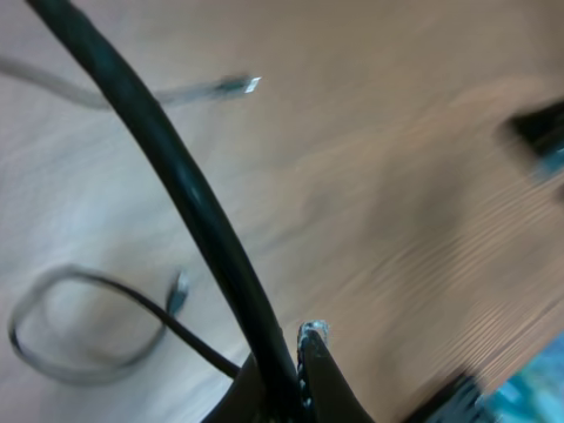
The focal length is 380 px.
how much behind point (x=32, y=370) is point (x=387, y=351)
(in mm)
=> 138 millimeters
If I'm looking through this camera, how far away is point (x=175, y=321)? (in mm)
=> 406 millimeters
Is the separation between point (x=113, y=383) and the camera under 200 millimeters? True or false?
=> False
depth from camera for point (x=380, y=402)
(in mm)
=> 487 millimeters
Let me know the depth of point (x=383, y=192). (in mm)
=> 512 millimeters
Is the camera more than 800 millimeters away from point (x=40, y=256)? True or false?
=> False
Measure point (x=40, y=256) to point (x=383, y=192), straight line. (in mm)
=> 400 millimeters
